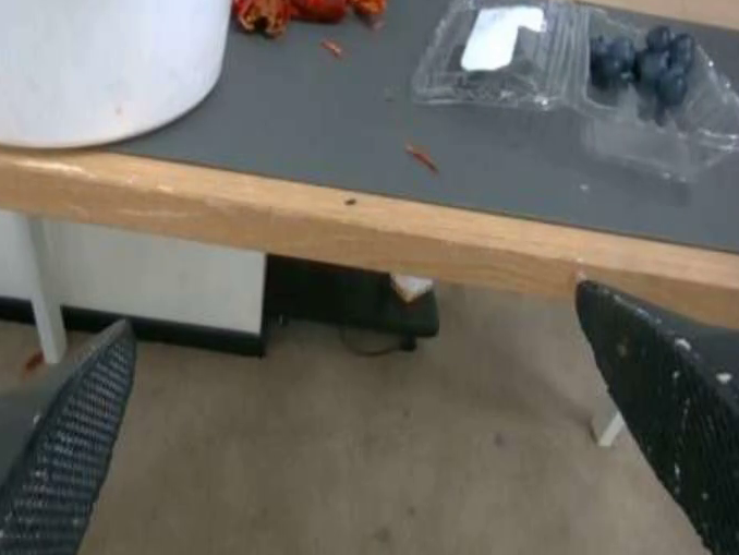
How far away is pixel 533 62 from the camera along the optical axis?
370 mm

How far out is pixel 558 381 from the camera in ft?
4.577

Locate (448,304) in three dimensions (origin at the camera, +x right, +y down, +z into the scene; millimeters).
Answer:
(206, 57, 1480)

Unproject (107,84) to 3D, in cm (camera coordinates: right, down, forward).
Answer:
(-12.5, -6.9, 23.7)

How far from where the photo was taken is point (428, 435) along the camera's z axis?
46.64 inches

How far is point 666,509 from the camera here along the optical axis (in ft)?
3.993

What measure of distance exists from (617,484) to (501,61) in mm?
1072

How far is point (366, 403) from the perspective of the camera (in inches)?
47.25

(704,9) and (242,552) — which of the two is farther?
(242,552)

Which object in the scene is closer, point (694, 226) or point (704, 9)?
point (694, 226)

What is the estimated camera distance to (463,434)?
47.78 inches

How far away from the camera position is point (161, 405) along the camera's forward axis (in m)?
1.070

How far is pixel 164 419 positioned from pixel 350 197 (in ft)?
2.990

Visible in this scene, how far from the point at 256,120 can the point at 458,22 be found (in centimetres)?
21.8

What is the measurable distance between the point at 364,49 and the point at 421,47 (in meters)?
0.055

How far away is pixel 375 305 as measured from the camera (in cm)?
131.3

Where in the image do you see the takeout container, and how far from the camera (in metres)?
(581,76), 0.360 metres

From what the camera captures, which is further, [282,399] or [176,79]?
[282,399]
